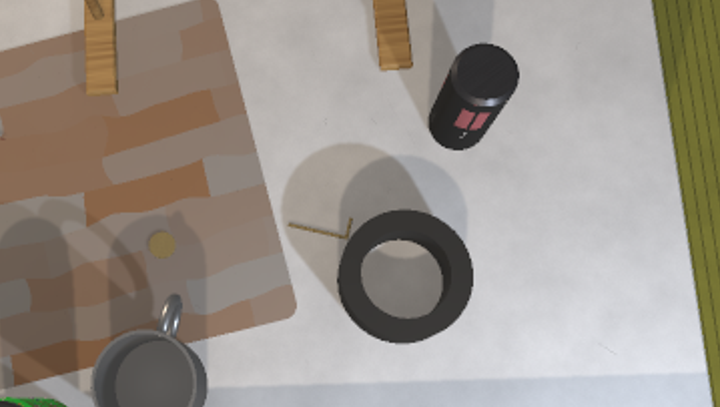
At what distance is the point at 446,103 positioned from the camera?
77.1 centimetres

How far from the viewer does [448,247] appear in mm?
789

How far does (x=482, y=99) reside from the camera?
0.729 m

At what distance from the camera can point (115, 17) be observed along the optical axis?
86.1 centimetres

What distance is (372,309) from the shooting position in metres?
0.773

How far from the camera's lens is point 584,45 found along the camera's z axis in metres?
0.890

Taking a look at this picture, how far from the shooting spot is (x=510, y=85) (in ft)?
2.406

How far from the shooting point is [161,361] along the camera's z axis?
792mm

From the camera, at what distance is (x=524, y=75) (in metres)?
0.880

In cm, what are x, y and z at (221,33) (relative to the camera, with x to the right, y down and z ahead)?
(-13.6, -16.8, 86.8)
